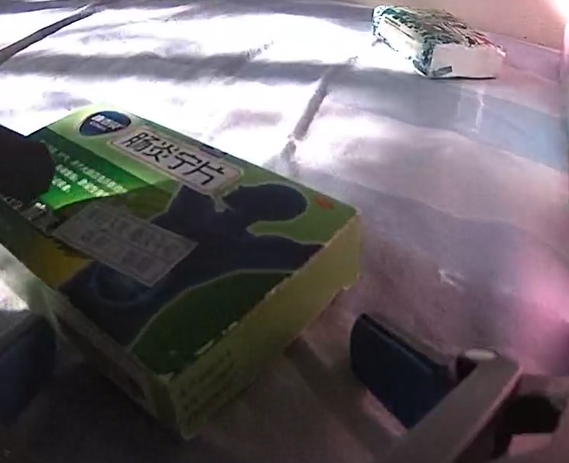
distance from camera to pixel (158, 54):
319 mm
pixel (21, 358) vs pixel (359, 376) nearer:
pixel (21, 358)
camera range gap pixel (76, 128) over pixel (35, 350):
61 mm
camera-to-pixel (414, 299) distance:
175 mm
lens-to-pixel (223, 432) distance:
137 mm
